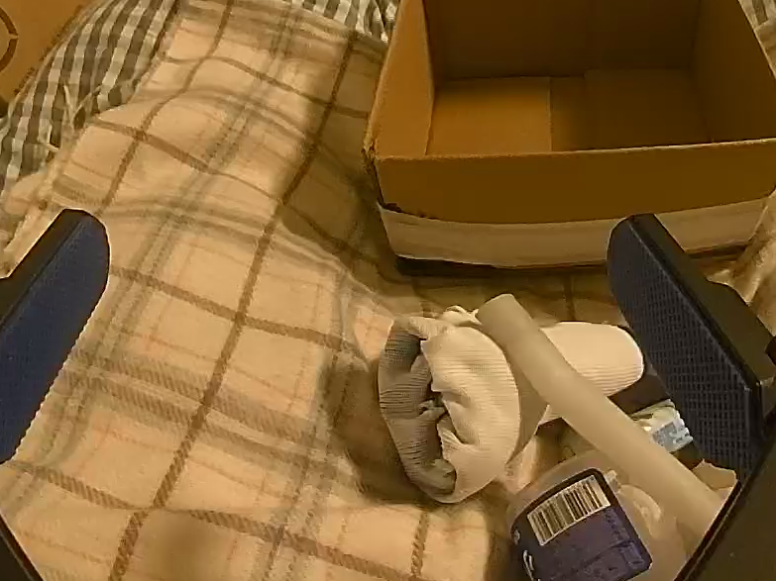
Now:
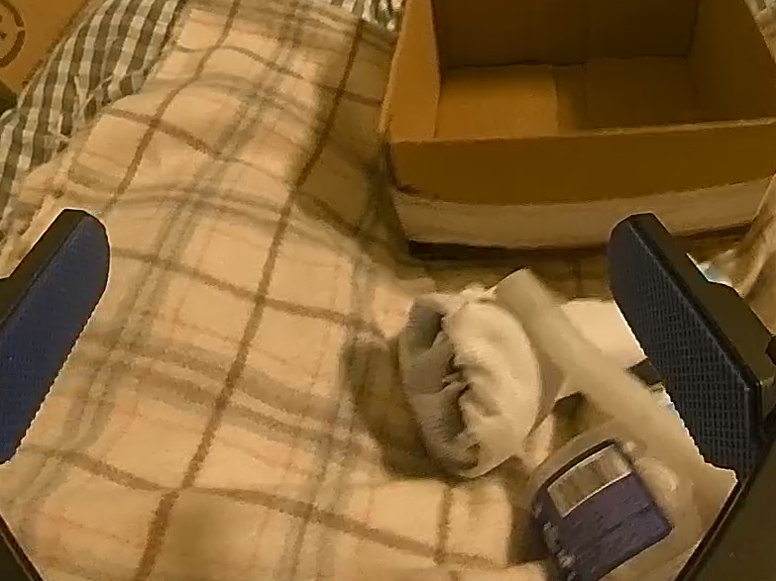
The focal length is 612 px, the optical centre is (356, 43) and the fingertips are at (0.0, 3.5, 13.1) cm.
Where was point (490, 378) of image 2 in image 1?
[468, 404]
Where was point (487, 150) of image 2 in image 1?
[473, 168]
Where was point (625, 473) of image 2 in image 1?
[605, 504]
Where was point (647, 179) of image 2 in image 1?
[641, 198]
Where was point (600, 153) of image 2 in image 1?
[592, 171]
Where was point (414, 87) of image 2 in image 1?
[405, 101]
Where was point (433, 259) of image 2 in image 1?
[422, 276]
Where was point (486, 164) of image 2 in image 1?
[473, 182]
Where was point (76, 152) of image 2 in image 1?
[62, 164]
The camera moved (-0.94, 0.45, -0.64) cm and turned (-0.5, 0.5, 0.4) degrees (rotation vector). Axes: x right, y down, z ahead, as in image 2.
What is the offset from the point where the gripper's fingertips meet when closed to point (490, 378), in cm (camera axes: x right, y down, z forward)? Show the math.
Same point in image 1: (468, 404)
Lens distortion: noticeable, but triangulation still works here
Without the rotation = (468, 404) rotated by (0.5, -0.5, -0.4) degrees = (464, 396)
Shift in x = 464 - 490 = -26 px
Pixels from centre = 464 - 356 = 108 px
Depth = (focal length * move right - pixels from centre * move ahead) / shift = (612 * (-0.94) - 108 * (-0.64)) / (-26) = (-575.28 - (-69.12)) / (-26) = -506.16 / (-26) = 19.5 cm
Right of the camera ≈ 4.9 cm
Down from the camera ≈ 12.2 cm
From the fingertips = (right, down, depth) - fingertips = (4.9, 12.2, 19.5) - (0.0, 3.5, 13.1) = (4.9, 8.7, 6.4) cm
Is that point where the fingertips would close? no
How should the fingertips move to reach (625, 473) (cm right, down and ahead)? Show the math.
Same point in image 1: (605, 504)
Lens distortion: too large to triangulate
Depth by eye ≈ 16.4 cm
Right of the camera ≈ 9.7 cm
Down from the camera ≈ 15.5 cm
From the fingertips = (right, down, depth) - fingertips = (9.7, 15.5, 16.4) - (0.0, 3.5, 13.1) = (9.7, 12.0, 3.3) cm
Is that point where the fingertips would close? no
